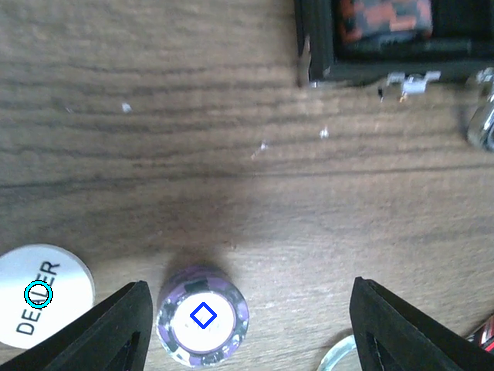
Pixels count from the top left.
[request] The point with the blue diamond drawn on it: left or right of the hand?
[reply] left
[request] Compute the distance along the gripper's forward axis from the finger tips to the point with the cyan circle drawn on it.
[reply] 31 mm
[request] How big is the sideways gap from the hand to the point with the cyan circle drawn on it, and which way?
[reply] left by 97 mm
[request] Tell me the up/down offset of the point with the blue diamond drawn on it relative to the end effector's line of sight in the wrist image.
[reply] down by 35 mm
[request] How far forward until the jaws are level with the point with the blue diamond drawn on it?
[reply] 25 mm
